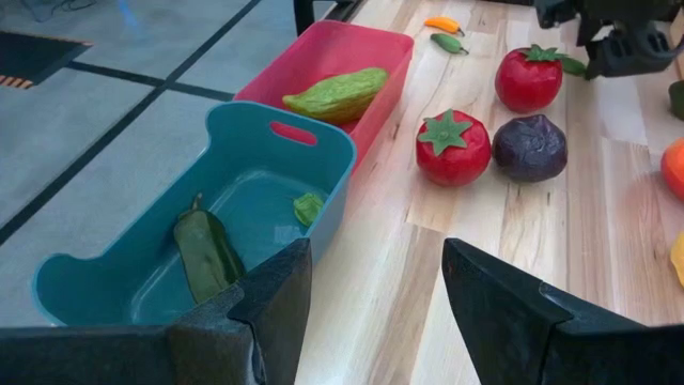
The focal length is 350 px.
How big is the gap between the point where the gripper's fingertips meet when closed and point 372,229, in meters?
0.20

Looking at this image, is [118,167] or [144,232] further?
[118,167]

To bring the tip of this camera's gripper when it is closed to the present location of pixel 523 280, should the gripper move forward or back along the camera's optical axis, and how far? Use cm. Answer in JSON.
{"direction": "back", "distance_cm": 3.4}

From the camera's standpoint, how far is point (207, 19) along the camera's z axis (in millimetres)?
2301

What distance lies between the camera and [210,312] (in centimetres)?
6.2

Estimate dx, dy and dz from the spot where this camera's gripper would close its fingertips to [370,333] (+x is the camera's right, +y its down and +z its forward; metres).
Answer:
(0.008, 0.082, 0.145)

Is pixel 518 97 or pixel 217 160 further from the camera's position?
pixel 518 97

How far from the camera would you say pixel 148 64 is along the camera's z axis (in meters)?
1.98

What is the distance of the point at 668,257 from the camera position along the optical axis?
0.28 m

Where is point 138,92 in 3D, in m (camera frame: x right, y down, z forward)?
(-1.097, -0.549, 1.817)

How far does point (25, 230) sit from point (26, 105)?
880mm

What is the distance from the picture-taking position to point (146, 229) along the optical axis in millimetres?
272

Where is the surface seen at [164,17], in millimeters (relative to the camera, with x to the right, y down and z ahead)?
(-1244, -1223, 2349)

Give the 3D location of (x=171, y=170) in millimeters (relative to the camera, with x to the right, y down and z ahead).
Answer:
(-739, -109, 1464)

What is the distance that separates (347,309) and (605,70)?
341mm

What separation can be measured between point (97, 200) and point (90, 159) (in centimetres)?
26.4

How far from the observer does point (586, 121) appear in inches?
15.20

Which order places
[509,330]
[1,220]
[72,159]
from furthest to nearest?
[72,159], [1,220], [509,330]

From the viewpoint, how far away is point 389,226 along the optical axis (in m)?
0.31

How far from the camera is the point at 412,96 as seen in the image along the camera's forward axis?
1.401ft

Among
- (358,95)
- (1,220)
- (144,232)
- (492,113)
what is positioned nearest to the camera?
(144,232)

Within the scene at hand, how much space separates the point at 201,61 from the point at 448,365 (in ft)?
7.07

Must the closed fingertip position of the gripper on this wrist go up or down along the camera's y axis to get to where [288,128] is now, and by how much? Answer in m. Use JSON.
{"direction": "up", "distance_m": 0.077}

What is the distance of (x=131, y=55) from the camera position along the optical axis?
205.4 centimetres

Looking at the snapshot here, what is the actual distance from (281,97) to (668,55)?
37.8 cm

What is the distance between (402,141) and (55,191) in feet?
5.38
